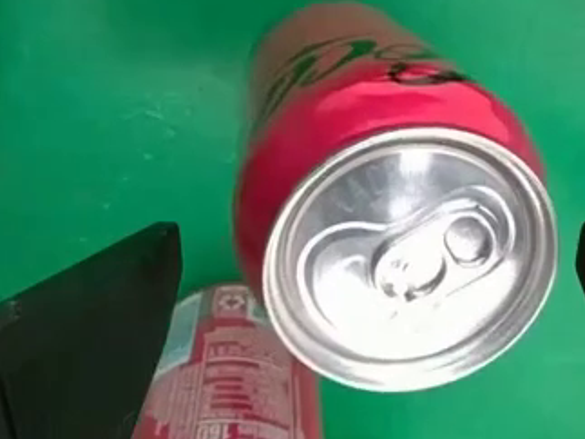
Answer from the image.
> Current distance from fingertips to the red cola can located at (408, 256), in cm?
0.5
